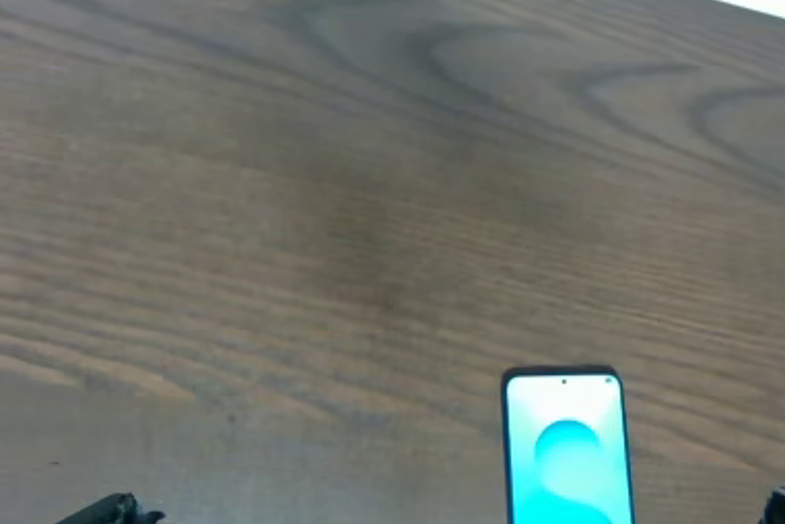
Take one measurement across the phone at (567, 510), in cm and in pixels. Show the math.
Actual size ≈ 7.4 cm
Edges: (507, 514), (630, 507)
Size in pixels = sqrt((630 - 507)^2 + (514 - 507)^2) = 123 px
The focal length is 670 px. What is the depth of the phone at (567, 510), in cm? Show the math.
Depth = focal length * actual size / size in pixels = 670 * 7.4 / 123 = 40.3 cm
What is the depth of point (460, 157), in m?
0.434
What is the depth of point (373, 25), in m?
0.443
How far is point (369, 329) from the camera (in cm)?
39.6
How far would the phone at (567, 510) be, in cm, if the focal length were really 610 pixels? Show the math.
Depth = focal length * actual size / size in pixels = 610 * 7.4 / 123 = 36.7 cm
